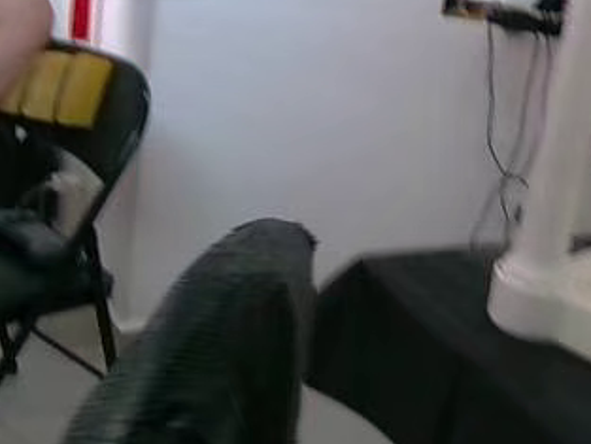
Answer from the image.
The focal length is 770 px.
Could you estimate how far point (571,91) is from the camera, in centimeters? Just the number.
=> 55.0
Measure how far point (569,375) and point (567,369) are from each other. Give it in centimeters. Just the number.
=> 0.5
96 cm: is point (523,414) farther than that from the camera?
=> No
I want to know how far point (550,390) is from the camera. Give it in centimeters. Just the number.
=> 43.3
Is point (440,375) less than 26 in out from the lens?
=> Yes
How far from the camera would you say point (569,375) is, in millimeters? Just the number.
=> 453
